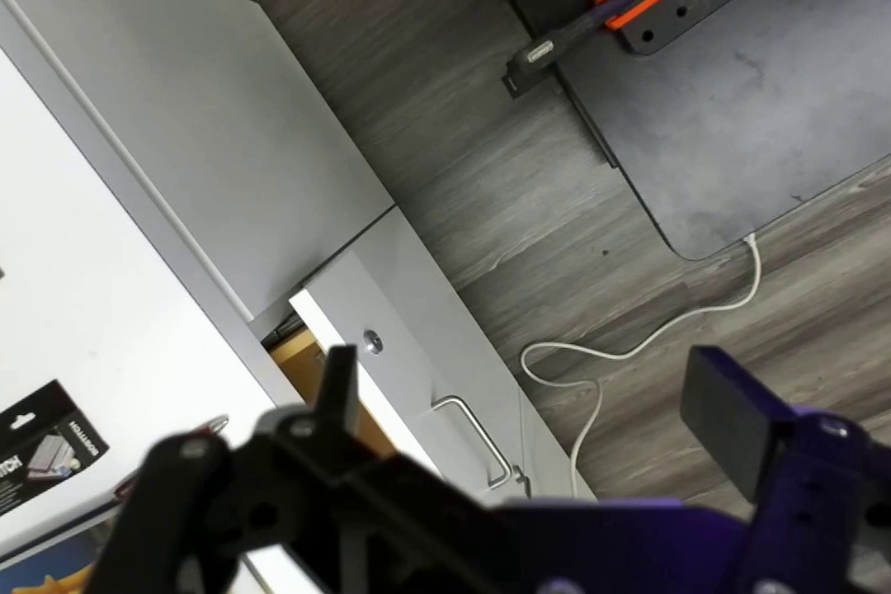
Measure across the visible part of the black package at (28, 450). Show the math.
Real span ≈ 7.8 cm
Opposite edges: (4, 411), (51, 487)
Span in the image = √((51 - 4)² + (487 - 411)²) = 89 px
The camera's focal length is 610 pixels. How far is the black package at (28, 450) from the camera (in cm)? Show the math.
Depth = focal length · real span / span in the image = 610 · 7.8 / 89 = 53.5 cm
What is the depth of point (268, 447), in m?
0.11
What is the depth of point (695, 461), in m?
1.39
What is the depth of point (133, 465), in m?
0.51
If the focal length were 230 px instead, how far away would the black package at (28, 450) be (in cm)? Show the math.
Depth = focal length · real span / span in the image = 230 · 7.8 / 89 = 20.2 cm
